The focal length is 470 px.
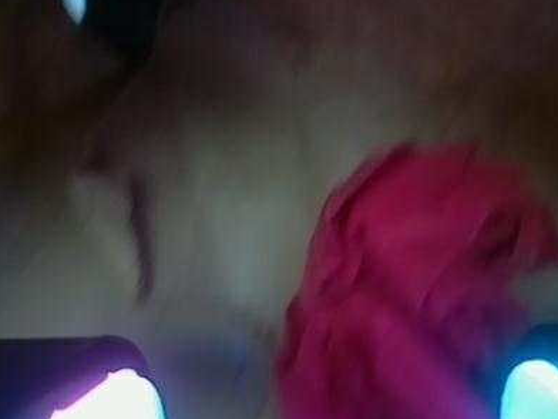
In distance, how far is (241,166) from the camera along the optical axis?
0.368 feet

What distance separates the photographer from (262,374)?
106mm

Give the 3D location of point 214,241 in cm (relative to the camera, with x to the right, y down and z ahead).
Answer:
(-1.5, 0.7, 11.1)

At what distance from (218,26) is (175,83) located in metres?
0.017

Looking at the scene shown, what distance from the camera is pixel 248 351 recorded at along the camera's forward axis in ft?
0.350

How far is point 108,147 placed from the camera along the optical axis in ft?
0.376

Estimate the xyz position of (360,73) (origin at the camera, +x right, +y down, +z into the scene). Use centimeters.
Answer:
(1.9, -3.2, 10.8)

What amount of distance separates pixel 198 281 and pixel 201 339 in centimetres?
1.3

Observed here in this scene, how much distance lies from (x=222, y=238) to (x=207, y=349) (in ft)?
0.083

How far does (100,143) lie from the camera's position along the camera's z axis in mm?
115

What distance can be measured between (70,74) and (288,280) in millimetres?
74

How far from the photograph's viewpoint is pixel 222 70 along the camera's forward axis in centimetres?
11.3

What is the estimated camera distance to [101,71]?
0.381 feet

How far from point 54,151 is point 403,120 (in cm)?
8.4

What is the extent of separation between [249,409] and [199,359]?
0.61 inches

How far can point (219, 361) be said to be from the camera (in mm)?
106

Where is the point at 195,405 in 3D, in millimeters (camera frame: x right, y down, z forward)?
(-19, 43, 104)

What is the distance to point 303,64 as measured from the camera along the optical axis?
110mm
